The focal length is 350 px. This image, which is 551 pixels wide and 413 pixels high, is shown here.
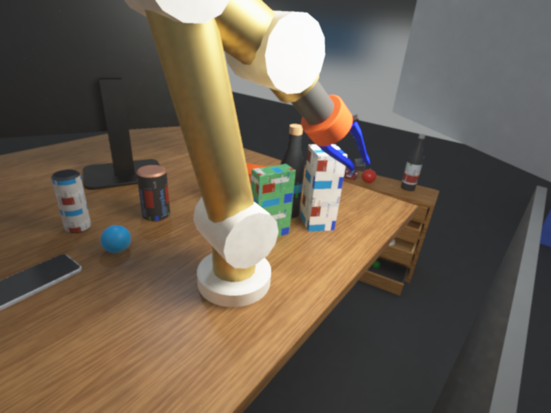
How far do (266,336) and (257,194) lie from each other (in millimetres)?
294

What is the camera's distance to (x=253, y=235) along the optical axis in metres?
0.56

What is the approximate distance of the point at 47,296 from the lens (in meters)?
0.60

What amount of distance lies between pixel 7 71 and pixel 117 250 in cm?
53.0

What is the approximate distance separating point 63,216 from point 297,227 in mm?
521

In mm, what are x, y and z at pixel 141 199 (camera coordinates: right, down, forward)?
(-311, -17, 810)

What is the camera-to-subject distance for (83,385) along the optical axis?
1.525ft

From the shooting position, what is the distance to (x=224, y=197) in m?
0.52

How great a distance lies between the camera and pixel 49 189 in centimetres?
94.2

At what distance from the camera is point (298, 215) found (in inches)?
35.60

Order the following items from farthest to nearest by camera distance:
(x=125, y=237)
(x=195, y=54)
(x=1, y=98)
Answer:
(x=1, y=98)
(x=125, y=237)
(x=195, y=54)

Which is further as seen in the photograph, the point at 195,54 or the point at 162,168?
the point at 162,168

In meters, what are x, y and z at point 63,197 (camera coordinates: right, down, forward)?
(-0.440, -0.018, 0.723)

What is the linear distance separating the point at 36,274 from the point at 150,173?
0.29 m

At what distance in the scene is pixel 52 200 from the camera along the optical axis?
0.89 metres

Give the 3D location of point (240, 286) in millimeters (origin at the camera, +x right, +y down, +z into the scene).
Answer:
(-62, 138, 604)

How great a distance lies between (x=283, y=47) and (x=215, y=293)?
399 mm

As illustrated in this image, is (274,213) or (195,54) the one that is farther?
(274,213)

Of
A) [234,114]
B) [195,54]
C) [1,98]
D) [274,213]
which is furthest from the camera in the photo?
[1,98]

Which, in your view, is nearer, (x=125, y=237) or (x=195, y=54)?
(x=195, y=54)

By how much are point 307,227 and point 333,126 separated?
12.35 inches

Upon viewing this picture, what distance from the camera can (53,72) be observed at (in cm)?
86.2

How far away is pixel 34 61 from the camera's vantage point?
83.6 centimetres
